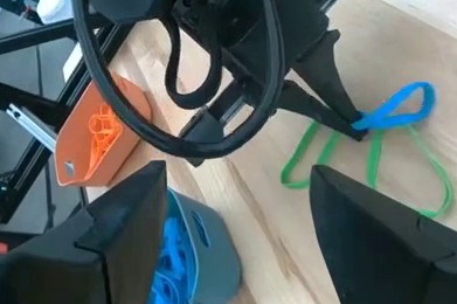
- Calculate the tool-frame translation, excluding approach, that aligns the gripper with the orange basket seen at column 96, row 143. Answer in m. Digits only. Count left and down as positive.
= [0.162, 0.168]
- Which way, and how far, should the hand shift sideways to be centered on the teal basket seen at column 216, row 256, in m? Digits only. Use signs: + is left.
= 0.002
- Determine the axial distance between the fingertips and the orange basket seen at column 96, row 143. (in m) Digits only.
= 0.380
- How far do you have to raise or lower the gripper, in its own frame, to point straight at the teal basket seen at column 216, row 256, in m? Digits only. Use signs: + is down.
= 0.152
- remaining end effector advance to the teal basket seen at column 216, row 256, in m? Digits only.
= 0.139
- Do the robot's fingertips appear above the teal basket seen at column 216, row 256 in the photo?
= yes
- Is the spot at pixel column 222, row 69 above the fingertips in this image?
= yes
